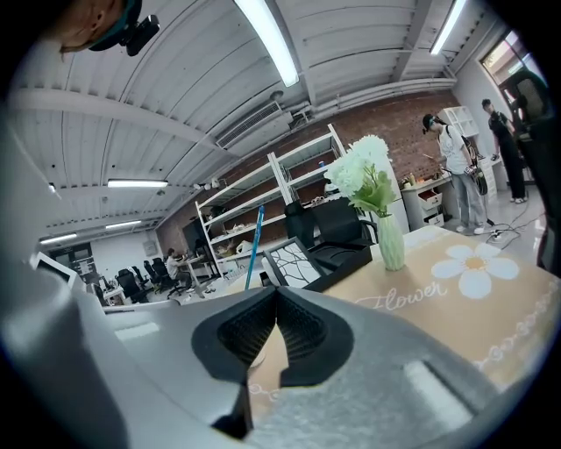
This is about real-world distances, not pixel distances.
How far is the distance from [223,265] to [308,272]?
357.5cm

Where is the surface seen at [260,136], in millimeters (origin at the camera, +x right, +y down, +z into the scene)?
(-317, -1573, 2191)

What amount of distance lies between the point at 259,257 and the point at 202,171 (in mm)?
2662

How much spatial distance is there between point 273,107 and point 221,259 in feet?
9.758

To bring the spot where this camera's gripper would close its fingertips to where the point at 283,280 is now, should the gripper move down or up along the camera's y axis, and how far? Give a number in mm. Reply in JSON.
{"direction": "down", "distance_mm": 87}

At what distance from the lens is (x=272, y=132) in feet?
7.186

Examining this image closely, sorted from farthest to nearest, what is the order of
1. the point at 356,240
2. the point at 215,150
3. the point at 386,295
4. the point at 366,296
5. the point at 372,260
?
the point at 215,150 → the point at 356,240 → the point at 372,260 → the point at 366,296 → the point at 386,295

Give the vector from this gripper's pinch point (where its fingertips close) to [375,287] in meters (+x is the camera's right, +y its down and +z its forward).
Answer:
(0.206, 0.081, 0.111)

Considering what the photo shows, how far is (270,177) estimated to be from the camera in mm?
2570

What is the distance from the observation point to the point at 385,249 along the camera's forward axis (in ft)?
0.772

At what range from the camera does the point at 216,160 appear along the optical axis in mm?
2898

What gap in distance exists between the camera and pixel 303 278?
0.305 meters

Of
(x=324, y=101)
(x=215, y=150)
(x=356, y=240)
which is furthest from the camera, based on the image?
(x=215, y=150)

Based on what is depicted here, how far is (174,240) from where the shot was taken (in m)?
4.264

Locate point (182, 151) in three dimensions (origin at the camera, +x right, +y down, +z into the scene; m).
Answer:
(-1.849, -1.365, 2.068)

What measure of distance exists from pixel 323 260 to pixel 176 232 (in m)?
5.369

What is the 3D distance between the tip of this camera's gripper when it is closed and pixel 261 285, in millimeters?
366

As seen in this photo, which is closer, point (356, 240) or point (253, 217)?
point (356, 240)

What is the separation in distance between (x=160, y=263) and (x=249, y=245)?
2.689 m

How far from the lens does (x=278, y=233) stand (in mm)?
2683

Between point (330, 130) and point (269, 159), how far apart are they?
98.7 centimetres

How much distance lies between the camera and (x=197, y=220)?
10.055 feet

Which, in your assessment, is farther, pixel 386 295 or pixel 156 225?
pixel 156 225

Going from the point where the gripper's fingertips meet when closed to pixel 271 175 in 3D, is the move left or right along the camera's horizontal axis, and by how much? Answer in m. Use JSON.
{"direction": "left", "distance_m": 0.123}

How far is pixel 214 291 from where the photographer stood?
1.927 meters

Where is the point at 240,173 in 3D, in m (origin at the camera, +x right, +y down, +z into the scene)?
(-0.849, -1.099, 2.852)

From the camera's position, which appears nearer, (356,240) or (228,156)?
(356,240)
